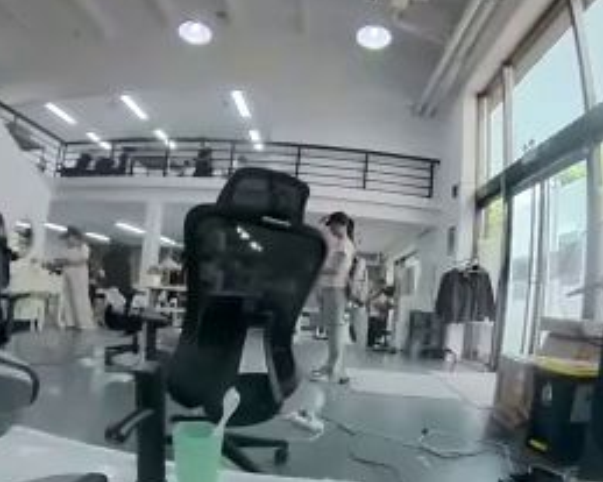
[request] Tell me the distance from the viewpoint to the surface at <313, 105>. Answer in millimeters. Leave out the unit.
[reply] 7097
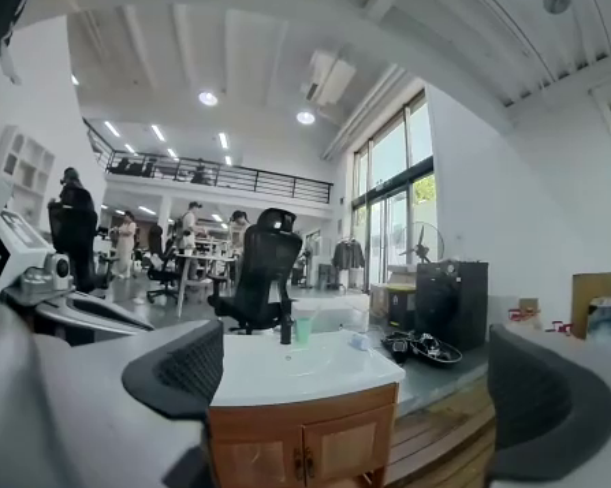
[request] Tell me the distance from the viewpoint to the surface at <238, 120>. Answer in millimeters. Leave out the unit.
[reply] 6495
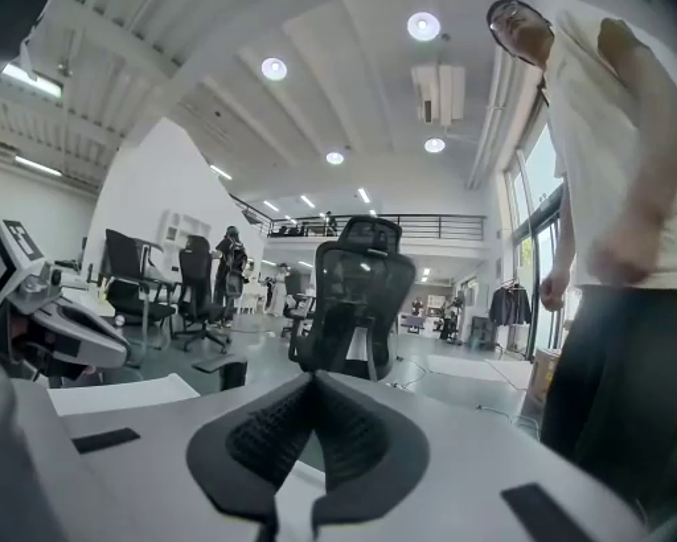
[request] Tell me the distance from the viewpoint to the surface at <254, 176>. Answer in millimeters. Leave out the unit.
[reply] 7621
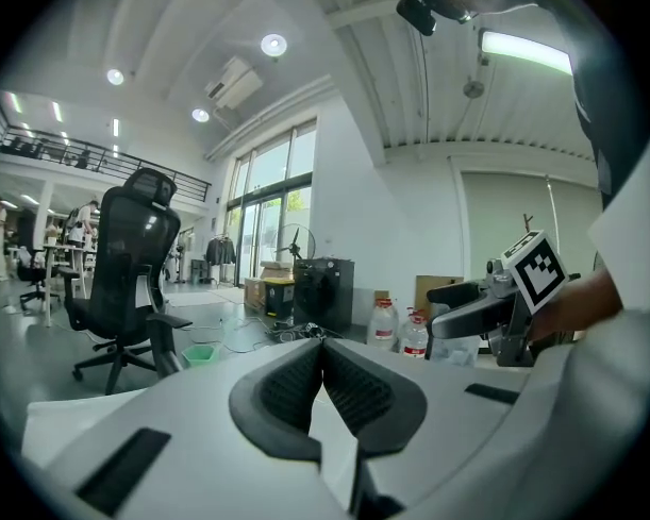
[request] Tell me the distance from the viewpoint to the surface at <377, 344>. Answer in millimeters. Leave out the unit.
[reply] 1588
